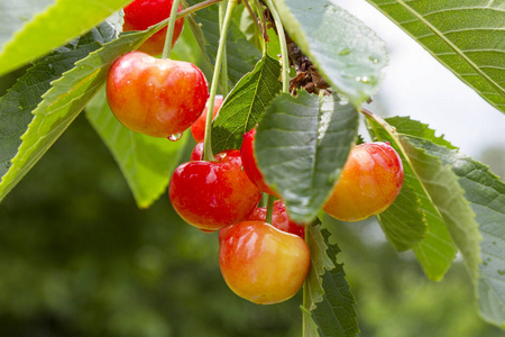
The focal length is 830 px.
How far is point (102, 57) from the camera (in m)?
0.180
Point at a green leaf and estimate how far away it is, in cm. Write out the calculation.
Location: (423, 212)
Edges: (392, 118), (435, 280)
Size in pixels = sqrt((435 - 392)^2 + (280 - 118)^2) = 168 px
Physical size ≈ 4.5 cm
Depth = focal length * physical size / size in pixels = 830 * 4.5 / 168 = 22.2 cm
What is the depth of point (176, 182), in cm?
19.2
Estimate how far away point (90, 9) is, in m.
0.155
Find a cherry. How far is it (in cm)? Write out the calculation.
Location: (156, 93)
Edges: (107, 83), (204, 103)
Size in pixels = sqrt((204 - 107)^2 + (103 - 83)^2) = 99 px
Physical size ≈ 2.2 cm
Depth = focal length * physical size / size in pixels = 830 * 2.2 / 99 = 18.4 cm
